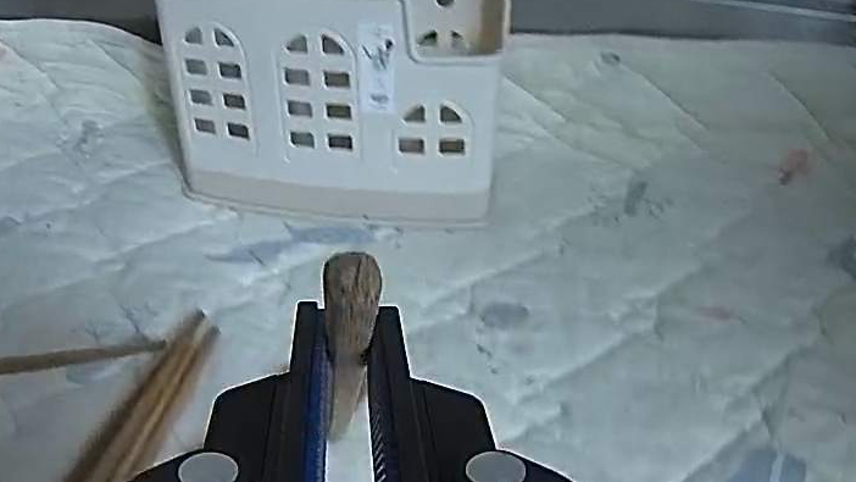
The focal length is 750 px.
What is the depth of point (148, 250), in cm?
42.5
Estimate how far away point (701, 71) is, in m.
0.44
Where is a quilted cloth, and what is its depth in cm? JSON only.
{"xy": [704, 284], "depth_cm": 37.0}
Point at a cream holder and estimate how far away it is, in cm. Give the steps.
Position in the image: (333, 89)
Opposite edges: (169, 81), (498, 91)
Apparent size = sqrt((498 - 169)^2 + (91 - 81)^2) = 329 px
Actual size: about 18.8 cm
Depth = focal length * actual size / apparent size = 750 * 18.8 / 329 = 42.9 cm
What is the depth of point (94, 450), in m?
0.30
